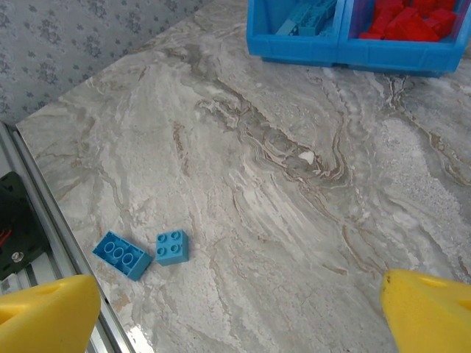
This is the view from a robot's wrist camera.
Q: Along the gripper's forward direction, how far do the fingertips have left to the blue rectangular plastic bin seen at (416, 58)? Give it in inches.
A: 13.5
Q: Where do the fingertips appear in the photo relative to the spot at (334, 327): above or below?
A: above
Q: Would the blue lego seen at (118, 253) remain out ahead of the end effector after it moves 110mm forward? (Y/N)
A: Y
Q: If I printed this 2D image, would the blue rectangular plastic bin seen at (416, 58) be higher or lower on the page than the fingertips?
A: higher
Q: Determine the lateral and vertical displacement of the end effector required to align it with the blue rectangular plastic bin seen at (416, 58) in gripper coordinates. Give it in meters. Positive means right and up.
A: +0.241, +0.053
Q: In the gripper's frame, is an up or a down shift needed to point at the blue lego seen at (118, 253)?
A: down
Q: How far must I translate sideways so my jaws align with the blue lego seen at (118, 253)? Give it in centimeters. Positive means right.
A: -13.9
